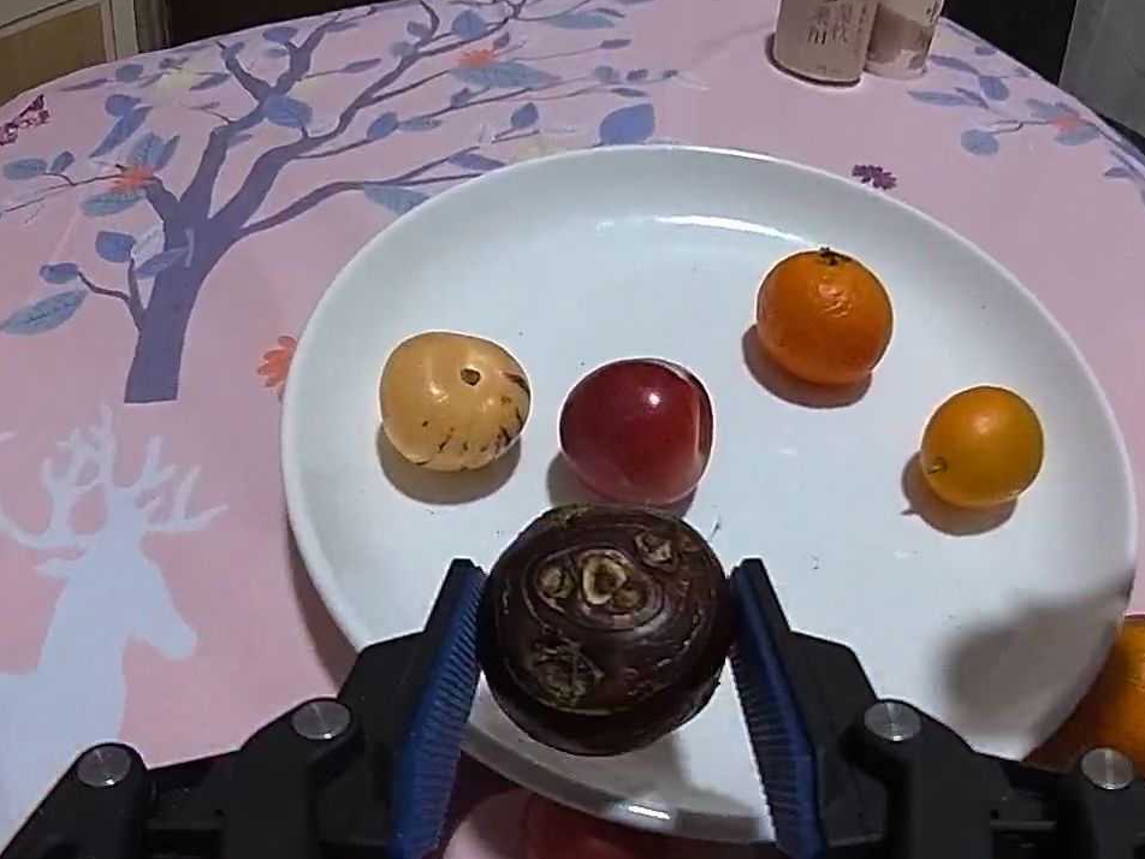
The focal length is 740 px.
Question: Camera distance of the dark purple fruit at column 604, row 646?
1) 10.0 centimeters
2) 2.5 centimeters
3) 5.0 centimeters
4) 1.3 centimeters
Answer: 1

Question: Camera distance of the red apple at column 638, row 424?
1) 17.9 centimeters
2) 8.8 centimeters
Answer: 1

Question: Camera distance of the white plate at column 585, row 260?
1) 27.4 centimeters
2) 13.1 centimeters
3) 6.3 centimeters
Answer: 1

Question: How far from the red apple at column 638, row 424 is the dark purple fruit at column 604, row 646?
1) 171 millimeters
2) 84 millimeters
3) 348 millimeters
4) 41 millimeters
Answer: 2

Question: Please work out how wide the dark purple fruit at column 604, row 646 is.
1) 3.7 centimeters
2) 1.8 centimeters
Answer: 1

